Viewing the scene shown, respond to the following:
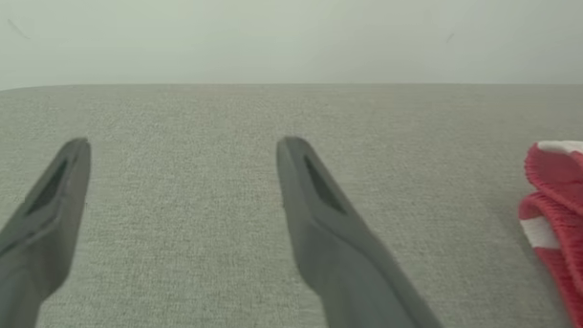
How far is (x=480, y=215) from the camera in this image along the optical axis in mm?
314

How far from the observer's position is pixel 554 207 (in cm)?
28.2

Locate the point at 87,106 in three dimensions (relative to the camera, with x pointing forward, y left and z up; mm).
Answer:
(420, 195, 55)

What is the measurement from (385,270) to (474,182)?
27.9 cm

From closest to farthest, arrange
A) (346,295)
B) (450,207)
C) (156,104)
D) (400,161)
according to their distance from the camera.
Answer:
(346,295) → (450,207) → (400,161) → (156,104)

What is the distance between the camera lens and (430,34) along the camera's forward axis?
0.66 m

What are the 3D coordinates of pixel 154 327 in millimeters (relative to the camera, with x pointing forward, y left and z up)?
(227, 67, -82)

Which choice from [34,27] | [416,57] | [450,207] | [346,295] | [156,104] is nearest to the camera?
[346,295]

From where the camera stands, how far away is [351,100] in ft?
1.46

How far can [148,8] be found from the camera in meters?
0.59

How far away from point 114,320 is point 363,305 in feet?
0.61

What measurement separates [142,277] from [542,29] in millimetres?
630

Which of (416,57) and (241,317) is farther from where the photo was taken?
(416,57)

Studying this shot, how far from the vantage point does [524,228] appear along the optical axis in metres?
0.30

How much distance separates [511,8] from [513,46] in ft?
0.17

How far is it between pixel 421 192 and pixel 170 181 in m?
0.17

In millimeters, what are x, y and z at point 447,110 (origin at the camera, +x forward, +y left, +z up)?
(441, -132, 47)

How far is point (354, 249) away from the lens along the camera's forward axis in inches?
3.41

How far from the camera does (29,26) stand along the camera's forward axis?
577mm

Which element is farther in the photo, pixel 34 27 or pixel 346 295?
pixel 34 27

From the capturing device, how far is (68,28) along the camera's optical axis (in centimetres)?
58.7

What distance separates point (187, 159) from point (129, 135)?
6.6 centimetres
